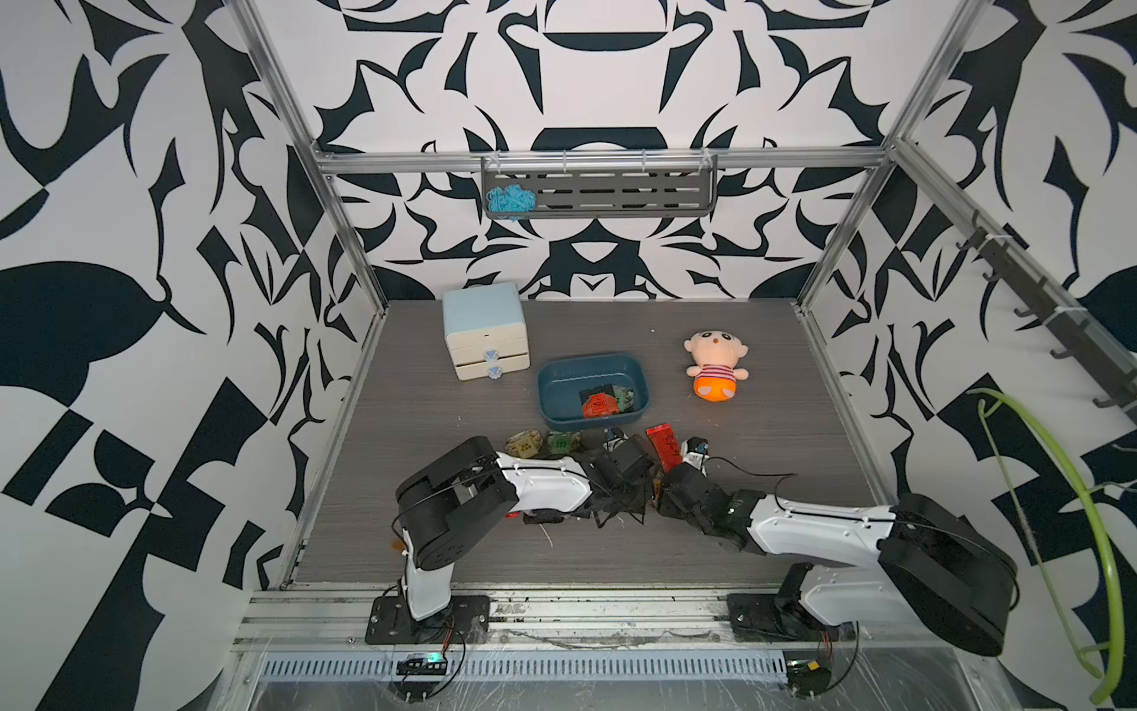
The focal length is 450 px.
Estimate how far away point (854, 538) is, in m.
0.490
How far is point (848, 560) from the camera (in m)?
0.515
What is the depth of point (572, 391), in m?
1.039
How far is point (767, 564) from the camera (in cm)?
81.3
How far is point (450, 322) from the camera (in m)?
0.970
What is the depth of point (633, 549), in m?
0.830
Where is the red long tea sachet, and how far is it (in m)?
(664, 441), 0.952 m
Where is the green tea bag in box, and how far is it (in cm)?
(625, 397), 102.6 cm
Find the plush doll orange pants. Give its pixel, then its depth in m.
(715, 373), 1.006 m
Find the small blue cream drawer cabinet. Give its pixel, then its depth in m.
(486, 332), 0.968 m
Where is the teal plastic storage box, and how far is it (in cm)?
(561, 380), 105.3 cm
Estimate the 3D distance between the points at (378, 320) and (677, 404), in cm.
83.7
